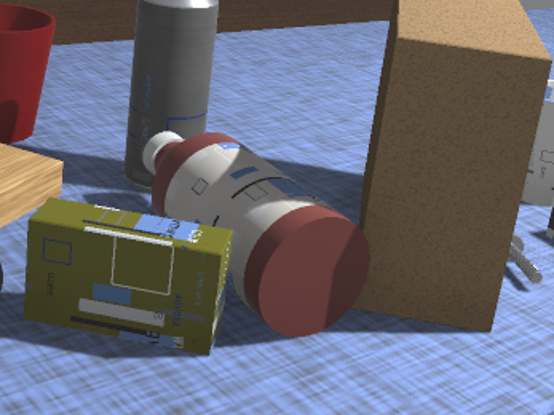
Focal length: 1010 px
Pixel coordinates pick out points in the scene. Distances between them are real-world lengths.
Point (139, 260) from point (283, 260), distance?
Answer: 7.1 centimeters
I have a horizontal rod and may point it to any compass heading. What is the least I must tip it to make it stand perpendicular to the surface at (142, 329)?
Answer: 0°
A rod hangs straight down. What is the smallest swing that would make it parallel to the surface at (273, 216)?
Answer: 58°
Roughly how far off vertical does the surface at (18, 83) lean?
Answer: 9°
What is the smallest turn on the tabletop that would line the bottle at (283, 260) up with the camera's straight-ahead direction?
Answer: 35°
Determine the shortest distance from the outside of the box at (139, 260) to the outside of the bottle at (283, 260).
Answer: 0.5 centimeters
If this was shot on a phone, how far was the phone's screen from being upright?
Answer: 23°
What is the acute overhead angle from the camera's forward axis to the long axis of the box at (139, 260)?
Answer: 85°
